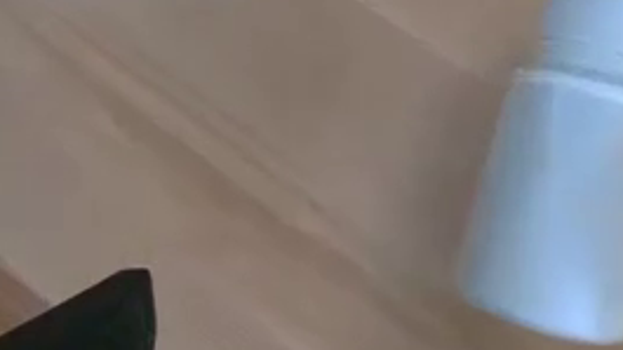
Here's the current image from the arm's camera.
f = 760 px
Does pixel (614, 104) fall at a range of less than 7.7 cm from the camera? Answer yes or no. no
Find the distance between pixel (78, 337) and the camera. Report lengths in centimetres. Its depth is about 8 cm.
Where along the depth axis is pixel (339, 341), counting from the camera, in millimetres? Around 209 mm.
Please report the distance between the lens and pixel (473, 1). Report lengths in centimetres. I'd say 19 cm.
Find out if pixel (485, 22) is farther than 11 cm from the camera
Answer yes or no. yes
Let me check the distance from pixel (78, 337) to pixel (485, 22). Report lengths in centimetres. ~14 cm
